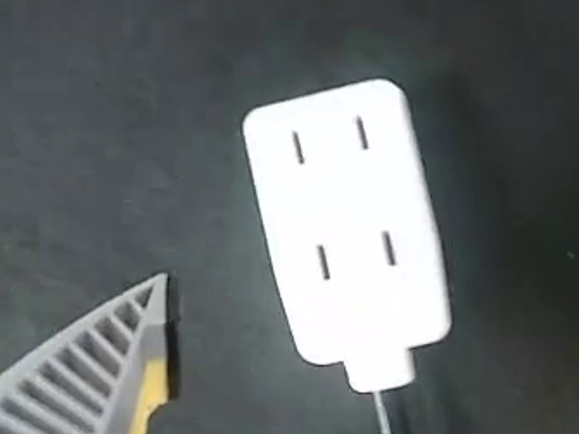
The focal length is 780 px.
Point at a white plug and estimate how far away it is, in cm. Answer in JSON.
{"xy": [346, 211], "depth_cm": 14.4}
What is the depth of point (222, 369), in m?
0.173
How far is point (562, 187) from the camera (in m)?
0.151
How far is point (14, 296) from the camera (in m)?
0.187
